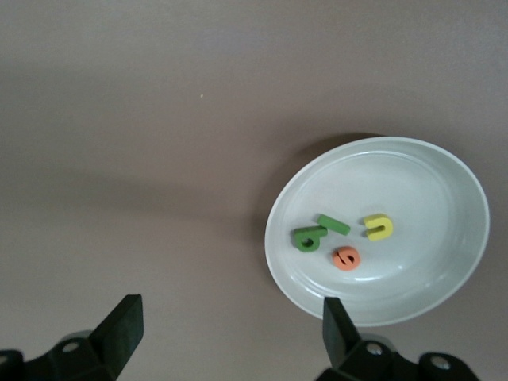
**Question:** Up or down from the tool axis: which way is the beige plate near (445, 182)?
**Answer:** up

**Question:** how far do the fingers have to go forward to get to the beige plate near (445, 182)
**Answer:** 4.2 in

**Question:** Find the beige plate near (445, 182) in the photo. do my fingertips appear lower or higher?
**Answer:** lower

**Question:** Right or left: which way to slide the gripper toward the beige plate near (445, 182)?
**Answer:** right

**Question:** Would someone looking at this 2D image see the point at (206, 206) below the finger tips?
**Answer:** no

